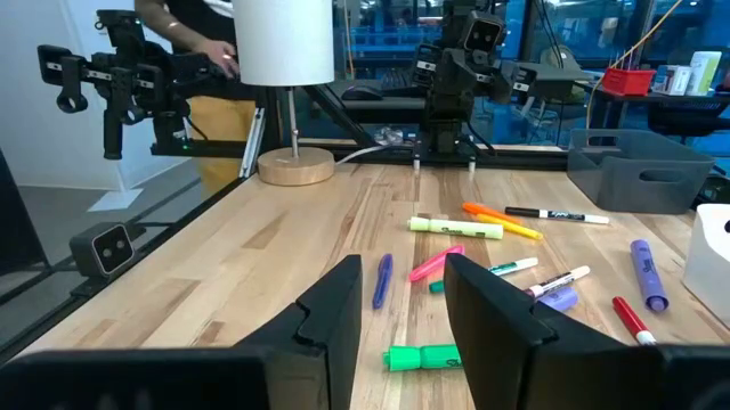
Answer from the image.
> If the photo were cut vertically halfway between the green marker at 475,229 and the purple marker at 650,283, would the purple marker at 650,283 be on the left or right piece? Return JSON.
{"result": "right"}
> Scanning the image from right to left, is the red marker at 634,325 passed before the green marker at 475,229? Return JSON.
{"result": "yes"}
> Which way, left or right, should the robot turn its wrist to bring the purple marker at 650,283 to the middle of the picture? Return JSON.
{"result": "right"}
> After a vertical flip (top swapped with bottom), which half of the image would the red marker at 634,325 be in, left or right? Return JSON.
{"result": "right"}
